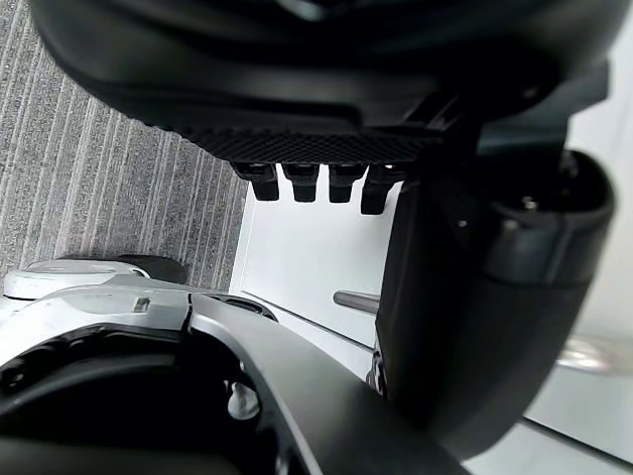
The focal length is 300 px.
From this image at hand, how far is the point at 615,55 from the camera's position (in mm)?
93

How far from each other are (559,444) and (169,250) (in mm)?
586

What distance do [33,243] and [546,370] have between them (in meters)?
0.643

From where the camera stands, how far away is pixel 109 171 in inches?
20.76

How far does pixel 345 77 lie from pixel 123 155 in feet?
1.981

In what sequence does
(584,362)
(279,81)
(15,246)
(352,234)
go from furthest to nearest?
(15,246), (352,234), (584,362), (279,81)

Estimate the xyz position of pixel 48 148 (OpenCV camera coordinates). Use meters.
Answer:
(-0.420, -0.139, 0.494)

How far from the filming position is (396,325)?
0.193 ft

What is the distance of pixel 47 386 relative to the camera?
0.221 feet

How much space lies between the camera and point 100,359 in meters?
0.077

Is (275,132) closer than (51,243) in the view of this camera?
Yes

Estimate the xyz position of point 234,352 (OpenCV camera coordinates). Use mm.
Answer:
(-20, 28, 74)

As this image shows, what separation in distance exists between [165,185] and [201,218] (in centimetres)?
8.2

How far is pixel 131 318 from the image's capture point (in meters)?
0.086

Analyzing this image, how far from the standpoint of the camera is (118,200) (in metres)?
0.530

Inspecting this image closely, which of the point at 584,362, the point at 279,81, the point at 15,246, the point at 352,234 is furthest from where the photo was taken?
the point at 15,246

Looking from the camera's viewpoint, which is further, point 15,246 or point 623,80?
point 15,246

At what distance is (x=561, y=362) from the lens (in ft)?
0.274

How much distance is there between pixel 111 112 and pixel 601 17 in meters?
0.648

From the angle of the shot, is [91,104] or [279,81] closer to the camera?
[279,81]

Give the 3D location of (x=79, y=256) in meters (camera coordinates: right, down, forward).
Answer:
(-0.385, 0.032, 0.504)

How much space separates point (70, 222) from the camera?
1.644 feet
